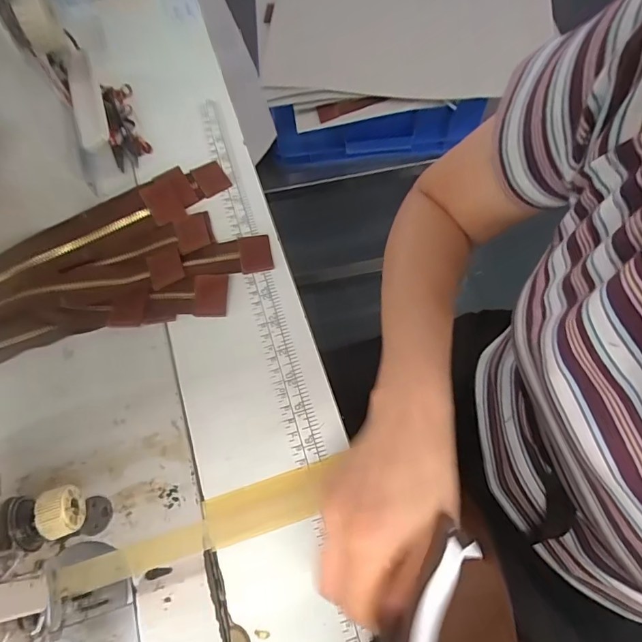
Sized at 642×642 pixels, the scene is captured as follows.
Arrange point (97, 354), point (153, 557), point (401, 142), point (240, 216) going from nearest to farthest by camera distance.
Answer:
point (153, 557) → point (97, 354) → point (240, 216) → point (401, 142)

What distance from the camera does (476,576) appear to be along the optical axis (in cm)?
24.1

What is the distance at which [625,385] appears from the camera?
21.9cm

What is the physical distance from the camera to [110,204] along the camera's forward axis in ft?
1.22

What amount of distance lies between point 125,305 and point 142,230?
71 millimetres

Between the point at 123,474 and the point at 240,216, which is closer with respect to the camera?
the point at 123,474

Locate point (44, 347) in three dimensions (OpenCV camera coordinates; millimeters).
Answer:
(-216, 20, 351)

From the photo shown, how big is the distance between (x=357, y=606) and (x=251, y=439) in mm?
131

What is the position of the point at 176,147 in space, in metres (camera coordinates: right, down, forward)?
(-0.144, -0.172, 0.447)

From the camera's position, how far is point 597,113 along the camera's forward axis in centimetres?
22.1

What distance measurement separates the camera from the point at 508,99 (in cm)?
28.5

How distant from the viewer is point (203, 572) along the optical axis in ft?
0.94

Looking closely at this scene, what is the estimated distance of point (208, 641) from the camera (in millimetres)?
272

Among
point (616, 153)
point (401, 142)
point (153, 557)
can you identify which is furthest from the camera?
point (401, 142)

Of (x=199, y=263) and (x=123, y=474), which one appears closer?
(x=123, y=474)

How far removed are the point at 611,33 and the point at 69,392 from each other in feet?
1.31

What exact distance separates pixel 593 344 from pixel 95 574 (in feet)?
1.06

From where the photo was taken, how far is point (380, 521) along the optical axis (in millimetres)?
218

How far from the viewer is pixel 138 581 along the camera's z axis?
286mm

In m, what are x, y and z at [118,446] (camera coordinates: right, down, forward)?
(-0.145, 0.090, 0.321)

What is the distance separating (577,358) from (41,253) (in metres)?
0.38

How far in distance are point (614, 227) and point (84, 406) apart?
0.36m

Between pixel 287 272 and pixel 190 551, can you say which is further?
pixel 287 272
